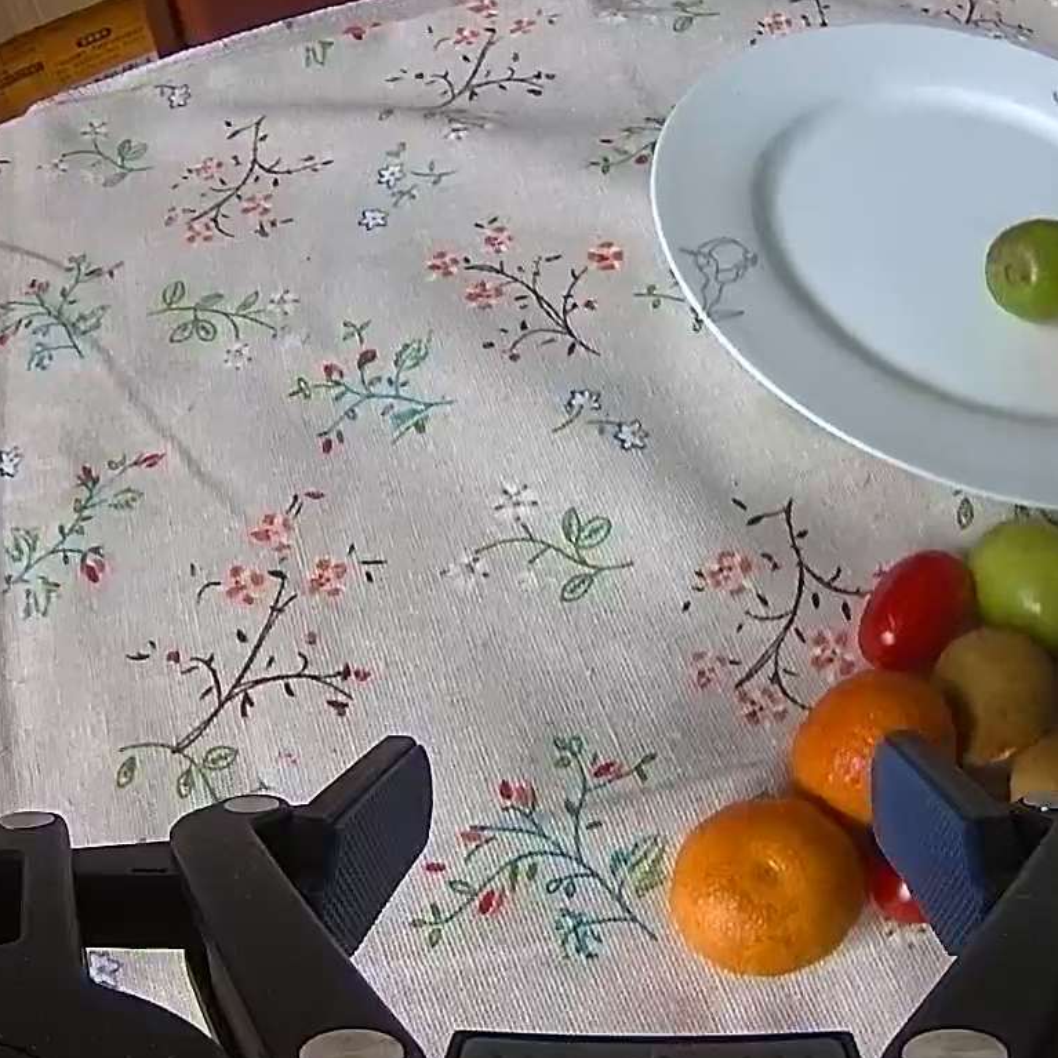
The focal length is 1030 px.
- For an arm entering from the right edge of the camera's view, which of the small orange at column 764, row 883 or the green fruit at column 1040, row 585 is first in line?
- the green fruit
- To drag a selection box from the center of the green fruit at column 1040, row 585 to the center of the small orange at column 764, row 883 in top-origin pixel coordinates, would the y displacement be positive or negative?
- positive
- For someone standing across from the camera and looking straight back at it, is the green fruit at column 1040, row 585 to the right or left of the small orange at column 764, row 883?
- left
- To move the white plate at column 842, row 180 away from the middle of the image, do I slide it left or right?
- right
